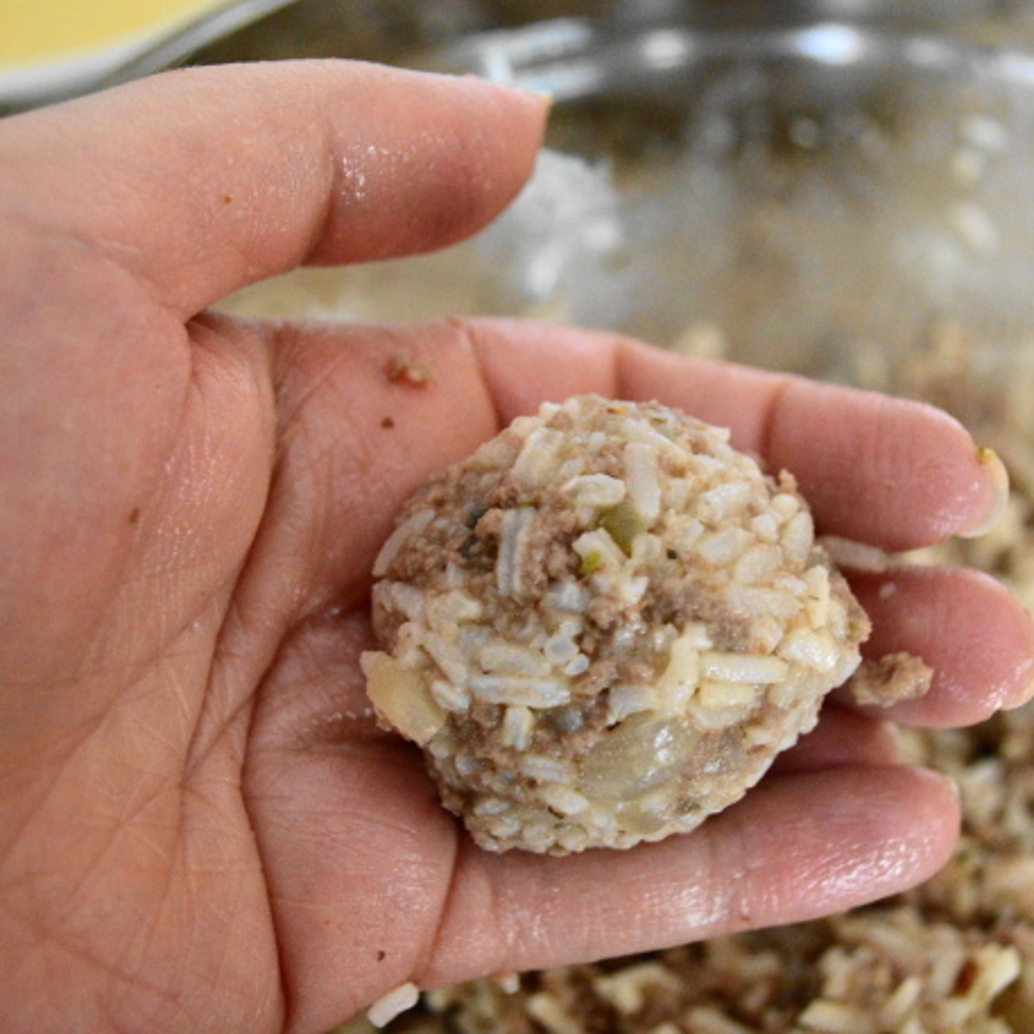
Determine the physical width of the ground meat in rice ball. Measure in centimetres. A rough figure will do.
5 cm
What's the camera depth reading for the ground meat in rice ball? Measure in centimetres. A rough figure will do.
17 cm
